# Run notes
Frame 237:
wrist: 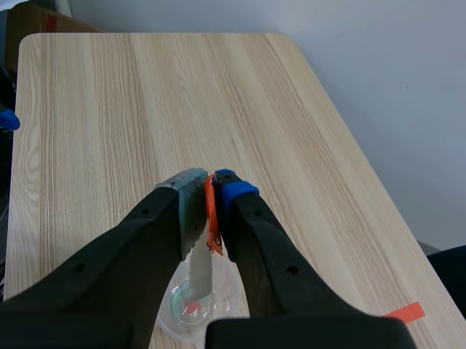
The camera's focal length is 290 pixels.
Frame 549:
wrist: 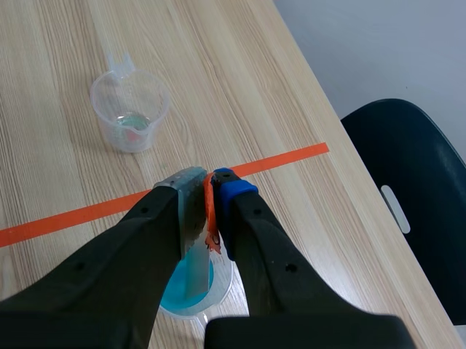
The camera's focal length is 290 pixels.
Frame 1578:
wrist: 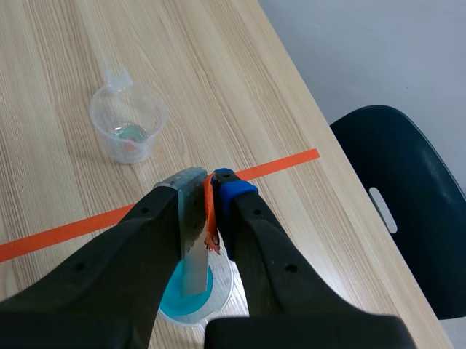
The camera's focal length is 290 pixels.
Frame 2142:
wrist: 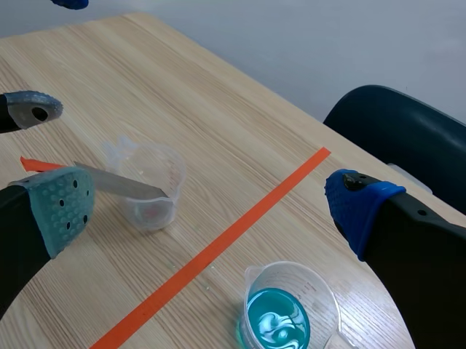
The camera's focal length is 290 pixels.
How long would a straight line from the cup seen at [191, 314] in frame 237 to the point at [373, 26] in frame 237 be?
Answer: 72.0 cm.
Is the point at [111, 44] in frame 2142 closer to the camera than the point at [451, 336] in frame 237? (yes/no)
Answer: No.
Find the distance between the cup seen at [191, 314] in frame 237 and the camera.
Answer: 35.7 cm.
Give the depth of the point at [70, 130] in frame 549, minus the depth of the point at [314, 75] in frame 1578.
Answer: -65.6 cm.
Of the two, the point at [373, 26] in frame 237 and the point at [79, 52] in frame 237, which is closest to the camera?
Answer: The point at [79, 52] in frame 237.
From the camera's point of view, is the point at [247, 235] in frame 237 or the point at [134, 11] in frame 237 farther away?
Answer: The point at [134, 11] in frame 237.
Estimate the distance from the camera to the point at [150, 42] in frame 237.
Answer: 63.0 cm.
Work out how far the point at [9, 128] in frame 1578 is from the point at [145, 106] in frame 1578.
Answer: 19.0 cm.
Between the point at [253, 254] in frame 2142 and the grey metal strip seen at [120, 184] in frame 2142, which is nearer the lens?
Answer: The grey metal strip seen at [120, 184] in frame 2142.
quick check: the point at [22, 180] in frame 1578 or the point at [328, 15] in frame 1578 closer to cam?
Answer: The point at [22, 180] in frame 1578.
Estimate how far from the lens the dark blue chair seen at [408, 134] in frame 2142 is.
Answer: 57.9 cm.
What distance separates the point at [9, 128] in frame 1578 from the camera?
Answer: 39.4 cm.
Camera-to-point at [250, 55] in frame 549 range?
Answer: 57.2 cm.
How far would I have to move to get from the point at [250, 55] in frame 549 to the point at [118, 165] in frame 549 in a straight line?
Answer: 34.3 cm.
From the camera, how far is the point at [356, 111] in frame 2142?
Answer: 61.6 cm.
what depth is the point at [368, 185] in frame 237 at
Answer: 53.4 cm.
